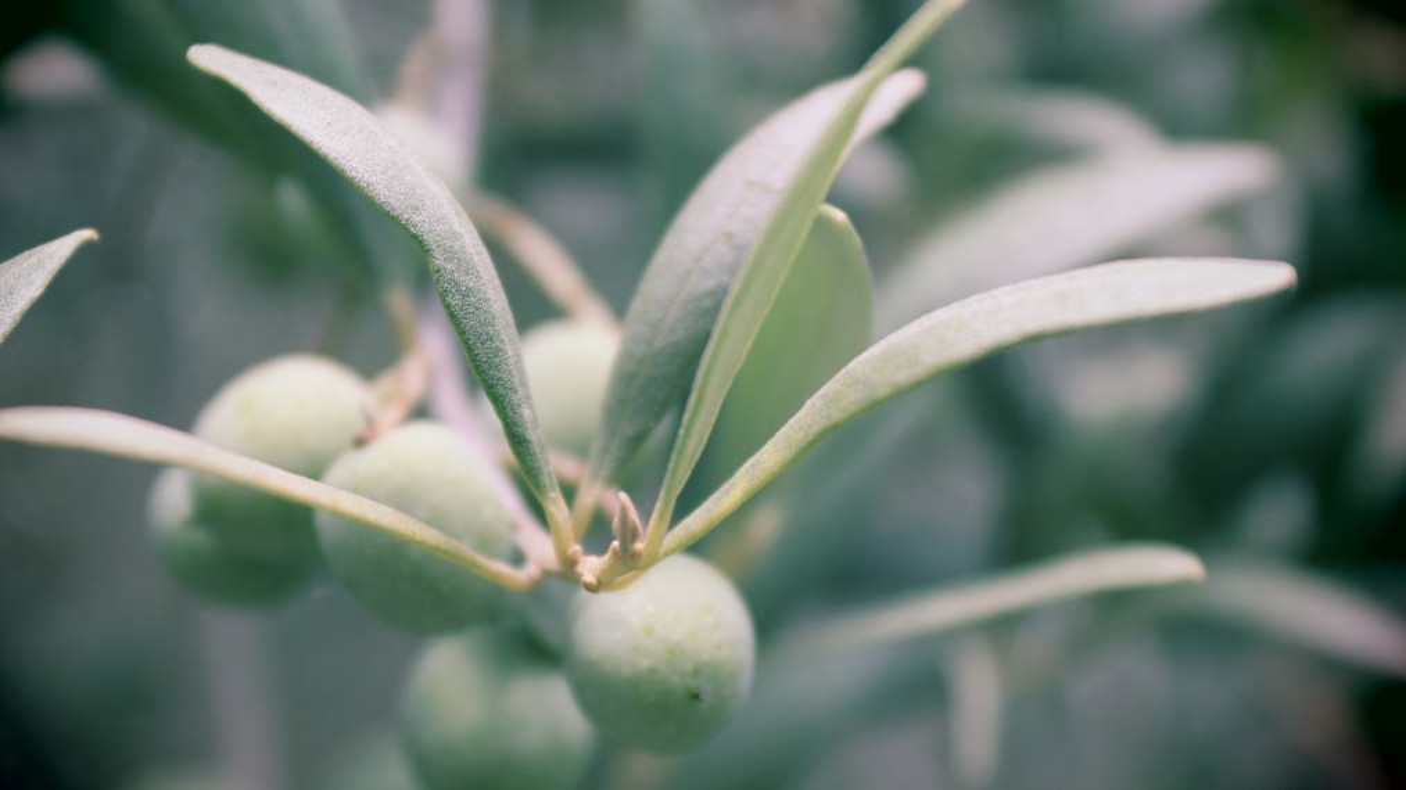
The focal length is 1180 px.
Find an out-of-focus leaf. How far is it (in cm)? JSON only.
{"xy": [986, 338], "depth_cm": 7.4}
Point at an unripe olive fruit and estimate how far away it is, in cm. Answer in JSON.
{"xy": [282, 437], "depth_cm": 9.9}
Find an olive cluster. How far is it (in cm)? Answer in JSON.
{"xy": [480, 638], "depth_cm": 10.1}
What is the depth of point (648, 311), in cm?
9.4
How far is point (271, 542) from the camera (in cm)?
10.3
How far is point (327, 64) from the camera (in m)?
0.107
